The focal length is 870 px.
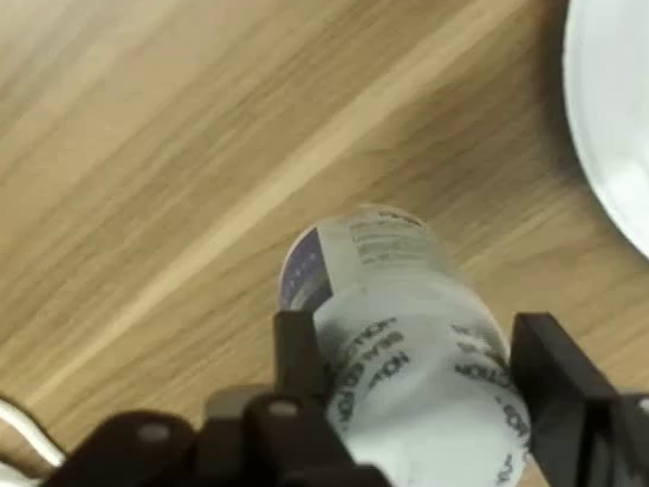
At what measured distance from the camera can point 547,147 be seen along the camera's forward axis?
12.12 inches

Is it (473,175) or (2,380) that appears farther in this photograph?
(2,380)

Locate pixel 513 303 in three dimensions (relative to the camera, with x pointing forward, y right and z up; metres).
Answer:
(0.340, 0.072, -0.023)

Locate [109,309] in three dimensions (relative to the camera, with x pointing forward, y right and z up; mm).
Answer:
(339, -86, -26)

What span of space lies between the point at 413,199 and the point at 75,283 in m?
0.134

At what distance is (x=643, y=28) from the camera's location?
280mm

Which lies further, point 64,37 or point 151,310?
point 151,310

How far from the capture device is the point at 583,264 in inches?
13.03

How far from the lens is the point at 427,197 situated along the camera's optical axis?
31.7 centimetres

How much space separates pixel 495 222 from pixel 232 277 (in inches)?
3.95

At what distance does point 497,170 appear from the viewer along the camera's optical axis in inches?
12.28

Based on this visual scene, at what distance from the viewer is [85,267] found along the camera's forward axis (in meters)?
0.329

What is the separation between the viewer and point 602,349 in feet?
1.151

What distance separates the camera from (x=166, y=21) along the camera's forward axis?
28.4 centimetres

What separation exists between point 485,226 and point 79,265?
0.154m

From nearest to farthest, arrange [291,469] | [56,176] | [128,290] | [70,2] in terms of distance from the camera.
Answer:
[291,469], [70,2], [56,176], [128,290]

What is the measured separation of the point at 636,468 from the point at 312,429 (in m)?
0.042

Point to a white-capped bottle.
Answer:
(382,257)
